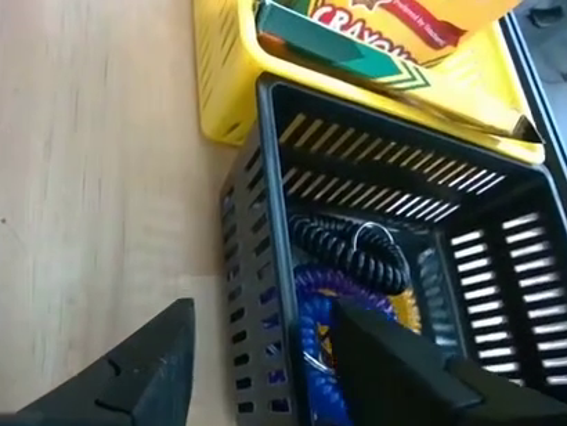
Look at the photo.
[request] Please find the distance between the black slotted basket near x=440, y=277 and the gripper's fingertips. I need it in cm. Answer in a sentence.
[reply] The black slotted basket near x=440, y=277 sits 15.0 cm from the gripper's fingertips.
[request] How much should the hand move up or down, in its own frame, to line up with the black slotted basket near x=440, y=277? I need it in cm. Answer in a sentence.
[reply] The up/down offset of the black slotted basket near x=440, y=277 from the tool axis, in the gripper frame, is 3.8 cm down.
